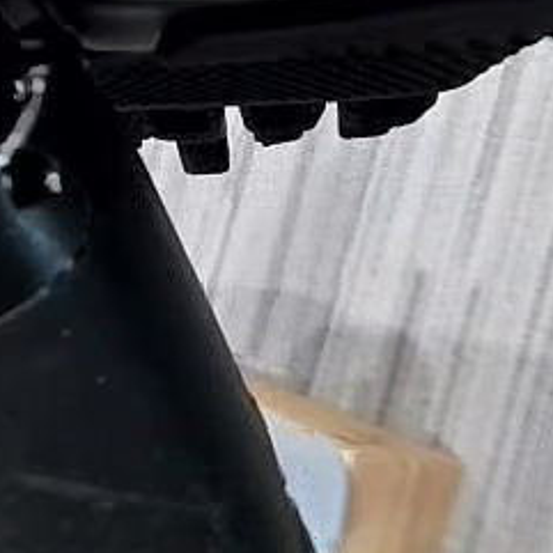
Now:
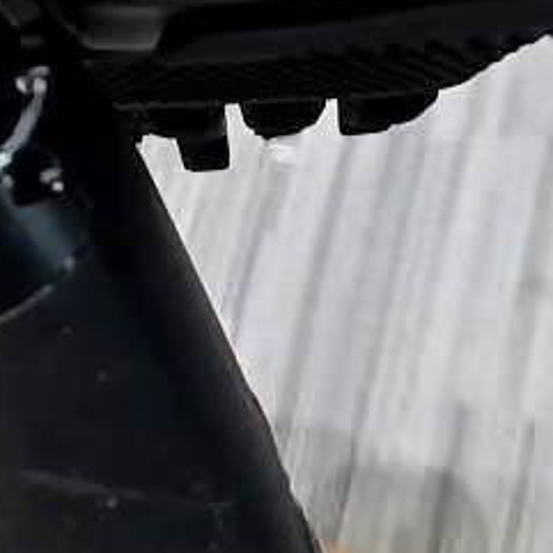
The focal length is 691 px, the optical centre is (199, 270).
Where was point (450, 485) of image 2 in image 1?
[405, 344]
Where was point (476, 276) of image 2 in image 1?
[447, 159]
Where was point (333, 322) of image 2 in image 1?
[321, 202]
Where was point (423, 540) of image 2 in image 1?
[379, 389]
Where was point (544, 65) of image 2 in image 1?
out of view
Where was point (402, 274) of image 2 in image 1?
[384, 157]
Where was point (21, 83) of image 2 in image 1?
on the gripper
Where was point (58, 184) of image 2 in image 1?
on the gripper
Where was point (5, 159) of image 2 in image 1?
on the gripper
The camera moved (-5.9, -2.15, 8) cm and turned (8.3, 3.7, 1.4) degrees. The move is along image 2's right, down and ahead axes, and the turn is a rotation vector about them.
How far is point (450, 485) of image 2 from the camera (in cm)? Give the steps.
In image 1: (405, 344)
Lens distortion: small
Corrected for the turn = (405, 344) rotated by (-8.3, -3.7, -1.4) degrees = (365, 441)
Shift in x = 365 - 450 = -85 px
Pixels from centre = 365 - 199 = 166 px
Depth = (focal length × move right - pixels from centre × move ahead) / shift = (691 × (-5.9) - 166 × 8) / (-85) = (-4076.9 - 1328) / (-85) = -5404.9 / (-85) = 63.6 cm
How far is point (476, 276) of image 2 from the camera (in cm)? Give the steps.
In image 1: (447, 159)
Lens distortion: small
Corrected for the turn = (447, 159) rotated by (-8.3, -3.7, -1.4) degrees = (393, 256)
Shift in x = 393 - 476 = -83 px
Pixels from centre = 393 - 199 = 194 px
Depth = (focal length × move right - pixels from centre × move ahead) / shift = (691 × (-5.9) - 194 × 8) / (-83) = (-4076.9 - 1552) / (-83) = -5628.9 / (-83) = 67.8 cm
